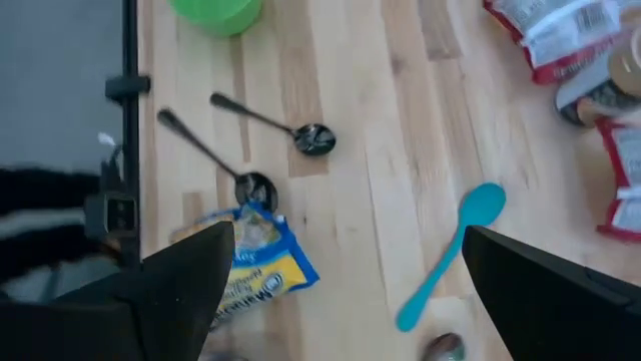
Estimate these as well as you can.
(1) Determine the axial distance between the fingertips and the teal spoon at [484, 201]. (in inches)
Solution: About 8.3 inches.
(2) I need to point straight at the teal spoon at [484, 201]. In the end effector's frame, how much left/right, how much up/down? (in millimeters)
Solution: 158 millimeters to the right / 80 millimeters down.
